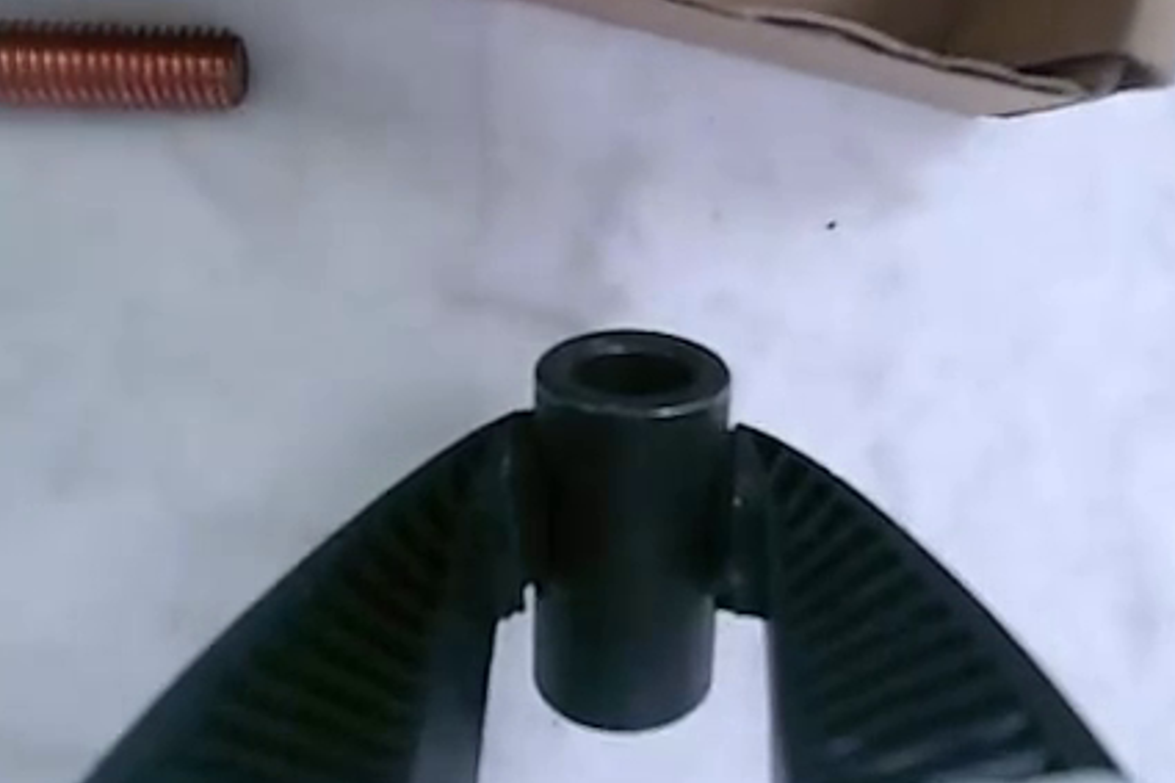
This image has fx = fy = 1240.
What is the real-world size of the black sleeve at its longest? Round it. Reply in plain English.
I make the black sleeve about 4 centimetres.
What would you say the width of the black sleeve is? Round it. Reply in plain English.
Best guess: 2 centimetres.
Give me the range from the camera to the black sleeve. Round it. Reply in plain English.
The black sleeve sits about 12 centimetres away.
